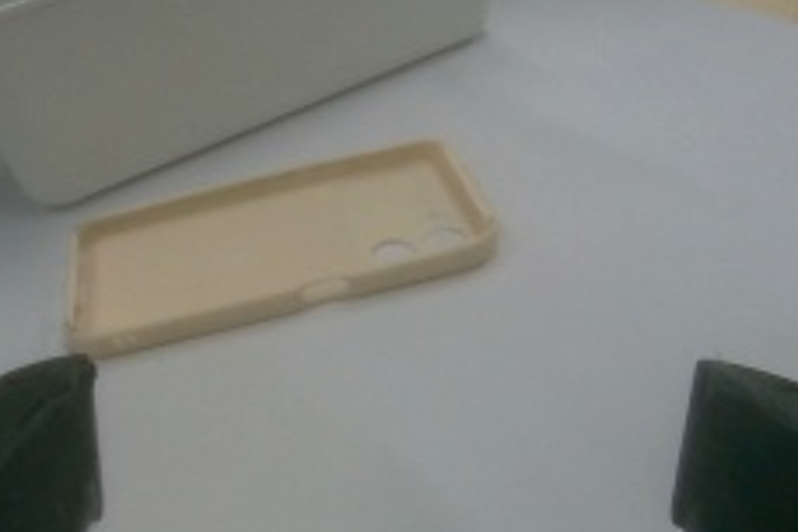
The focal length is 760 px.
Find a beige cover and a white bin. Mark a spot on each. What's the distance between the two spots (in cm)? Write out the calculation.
Beige cover: at (348, 229), depth ≈ 31.2 cm
White bin: at (134, 40), depth ≈ 32.0 cm
Gap in the image plane ≈ 12.1 cm
Depth gap = 32.0 - 31.2 = 0.8 cm
Straight-line distance = √(gap in the image plane² + depth gap²) = √(12.1² + 0.8²) = 12.1 cm
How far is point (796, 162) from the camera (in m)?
0.302
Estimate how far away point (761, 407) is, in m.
0.080
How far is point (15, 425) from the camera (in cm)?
8.0
